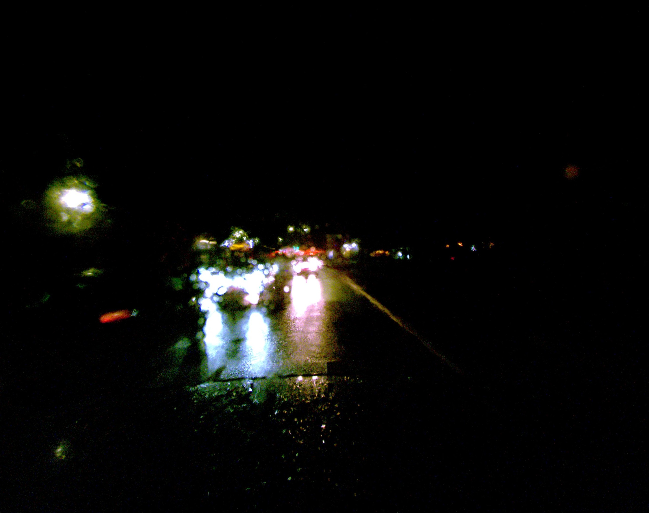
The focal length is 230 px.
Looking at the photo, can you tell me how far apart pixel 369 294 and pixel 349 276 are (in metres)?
7.21

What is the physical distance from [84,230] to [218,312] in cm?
962

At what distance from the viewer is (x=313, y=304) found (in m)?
7.98

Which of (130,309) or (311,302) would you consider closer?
(130,309)

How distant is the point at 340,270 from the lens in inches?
858

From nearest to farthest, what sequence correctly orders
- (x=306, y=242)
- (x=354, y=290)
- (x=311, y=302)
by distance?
(x=311, y=302) < (x=354, y=290) < (x=306, y=242)

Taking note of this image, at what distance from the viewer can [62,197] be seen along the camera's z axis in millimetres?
10456

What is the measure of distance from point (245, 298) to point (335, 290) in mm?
4437

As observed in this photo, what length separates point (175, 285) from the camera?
4.06m

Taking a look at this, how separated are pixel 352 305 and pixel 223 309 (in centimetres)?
445

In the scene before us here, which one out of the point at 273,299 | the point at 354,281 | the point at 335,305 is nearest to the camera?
the point at 335,305

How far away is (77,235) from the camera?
11.1 m

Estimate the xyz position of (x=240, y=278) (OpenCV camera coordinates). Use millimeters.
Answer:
(-3117, 725, 8374)

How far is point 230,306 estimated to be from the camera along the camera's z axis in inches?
315

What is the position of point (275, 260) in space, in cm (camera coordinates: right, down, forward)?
(-753, 27, 3426)

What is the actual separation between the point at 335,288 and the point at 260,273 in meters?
4.17

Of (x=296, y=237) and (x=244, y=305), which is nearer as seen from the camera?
(x=244, y=305)

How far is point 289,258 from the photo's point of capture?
77610 mm

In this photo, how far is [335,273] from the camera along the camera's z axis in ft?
65.7

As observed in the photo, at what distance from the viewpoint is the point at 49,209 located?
9.90 meters

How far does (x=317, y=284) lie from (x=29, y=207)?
1281 cm

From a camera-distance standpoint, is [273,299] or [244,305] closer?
[244,305]

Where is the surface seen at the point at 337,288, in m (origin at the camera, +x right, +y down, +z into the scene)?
(0.62, 1.49, 11.50)
